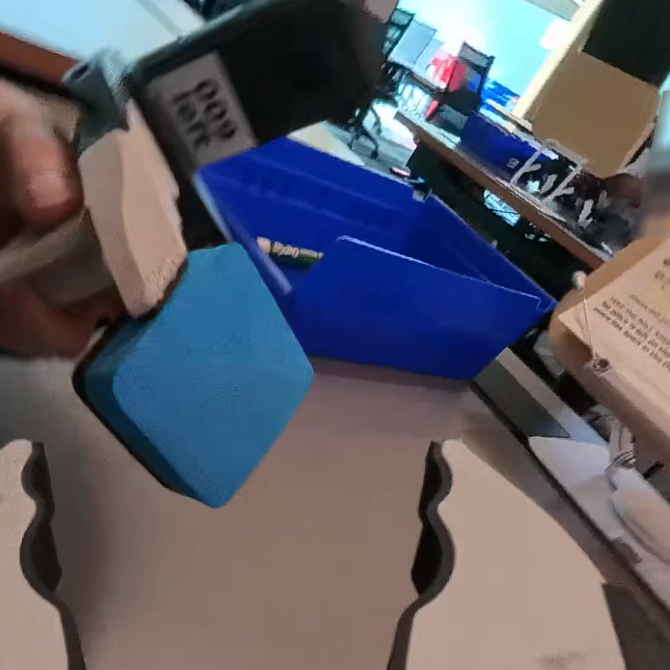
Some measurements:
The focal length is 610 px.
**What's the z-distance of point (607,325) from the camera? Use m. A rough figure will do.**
0.52 m

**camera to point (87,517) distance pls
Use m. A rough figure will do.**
0.25 m

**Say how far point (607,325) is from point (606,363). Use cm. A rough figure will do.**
4 cm

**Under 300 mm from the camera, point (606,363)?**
nope

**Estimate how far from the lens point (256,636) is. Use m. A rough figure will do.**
0.25 m

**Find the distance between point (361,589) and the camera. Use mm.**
312 mm

